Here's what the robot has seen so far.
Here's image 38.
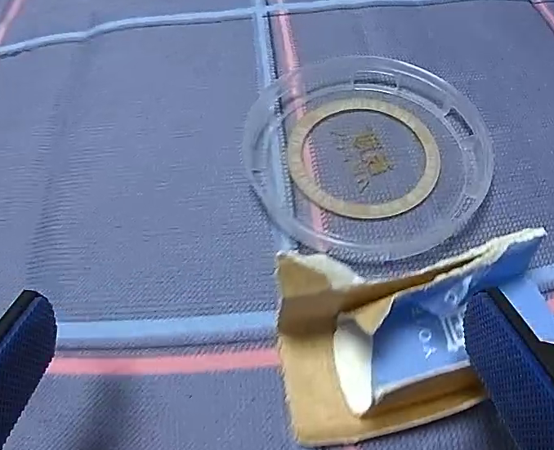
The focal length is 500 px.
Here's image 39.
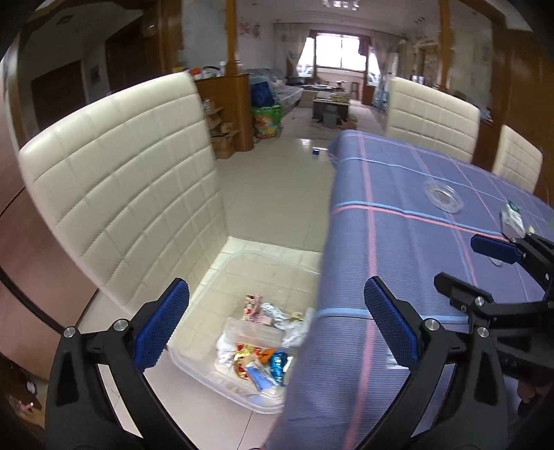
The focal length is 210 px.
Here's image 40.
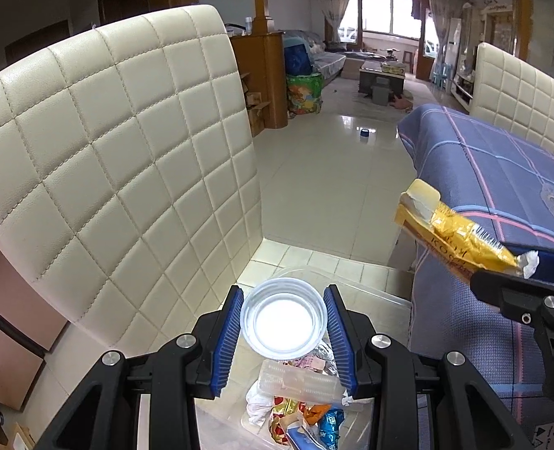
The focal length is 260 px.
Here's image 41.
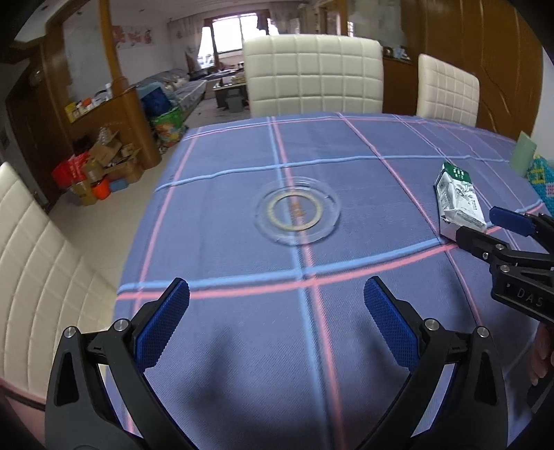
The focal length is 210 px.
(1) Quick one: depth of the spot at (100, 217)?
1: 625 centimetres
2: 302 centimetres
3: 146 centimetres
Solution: 3: 146 centimetres
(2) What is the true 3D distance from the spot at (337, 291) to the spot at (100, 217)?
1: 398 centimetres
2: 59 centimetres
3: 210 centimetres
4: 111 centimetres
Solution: 3: 210 centimetres
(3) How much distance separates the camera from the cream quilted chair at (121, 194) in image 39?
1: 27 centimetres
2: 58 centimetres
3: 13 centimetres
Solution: 1: 27 centimetres
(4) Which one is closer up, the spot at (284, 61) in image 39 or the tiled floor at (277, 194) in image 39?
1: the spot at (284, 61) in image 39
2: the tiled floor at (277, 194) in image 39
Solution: 2: the tiled floor at (277, 194) in image 39
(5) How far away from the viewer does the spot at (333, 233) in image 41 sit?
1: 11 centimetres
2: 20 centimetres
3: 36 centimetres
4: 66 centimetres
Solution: 2: 20 centimetres
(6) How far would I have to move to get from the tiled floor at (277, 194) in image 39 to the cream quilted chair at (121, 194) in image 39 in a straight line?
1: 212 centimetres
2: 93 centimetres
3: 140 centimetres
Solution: 3: 140 centimetres
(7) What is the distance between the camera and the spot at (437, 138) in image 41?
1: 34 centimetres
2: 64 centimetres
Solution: 1: 34 centimetres
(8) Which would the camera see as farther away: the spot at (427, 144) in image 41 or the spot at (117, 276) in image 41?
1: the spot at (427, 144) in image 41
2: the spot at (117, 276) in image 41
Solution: 2: the spot at (117, 276) in image 41
